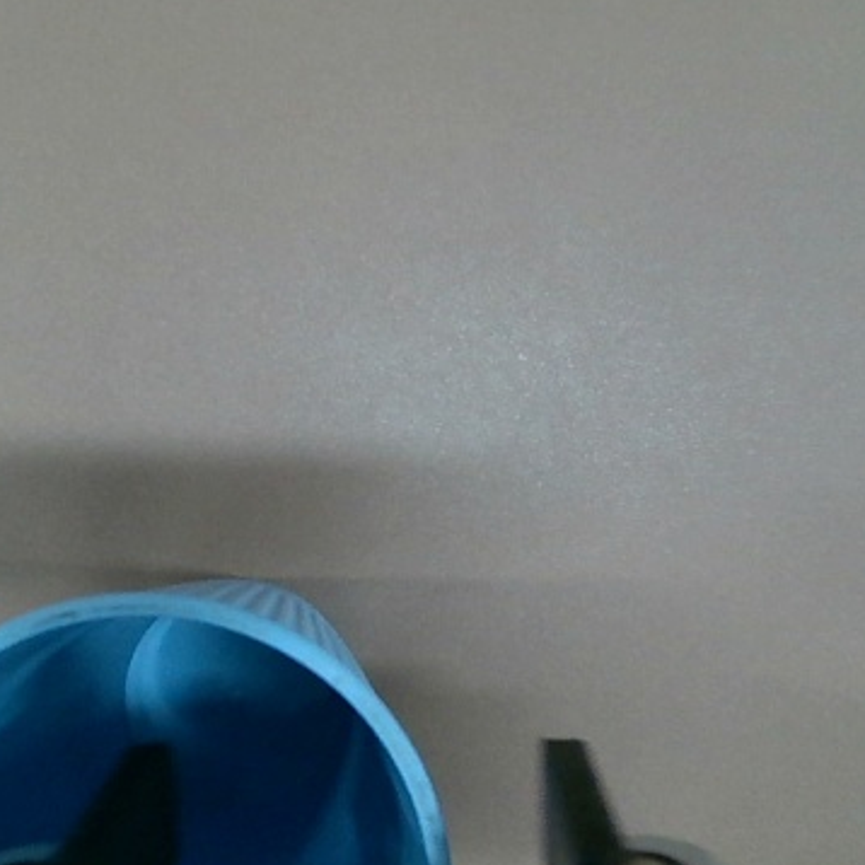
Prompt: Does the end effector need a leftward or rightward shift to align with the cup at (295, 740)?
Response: left

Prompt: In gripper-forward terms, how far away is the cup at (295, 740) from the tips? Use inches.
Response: 2.0

